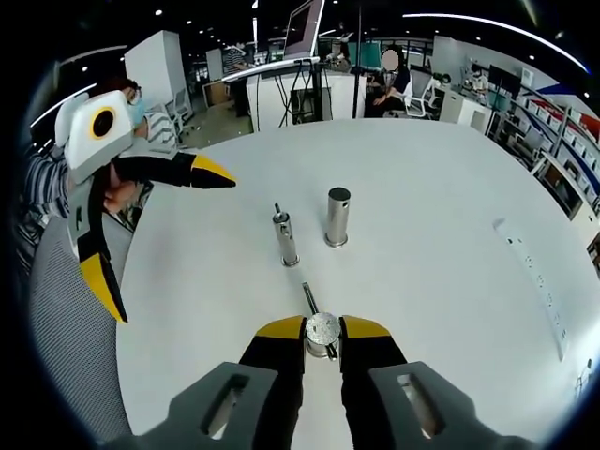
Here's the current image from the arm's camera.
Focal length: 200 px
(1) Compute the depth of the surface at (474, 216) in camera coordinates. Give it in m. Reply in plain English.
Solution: Seen from the camera, the surface at (474, 216) lies at a depth of 0.235 m.
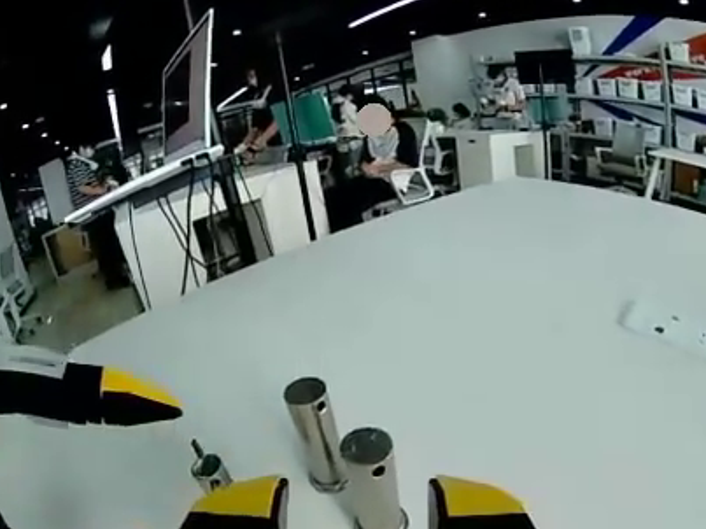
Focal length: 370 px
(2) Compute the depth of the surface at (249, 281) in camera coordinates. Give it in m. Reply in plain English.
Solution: Seen from the camera, the surface at (249, 281) lies at a depth of 0.467 m.
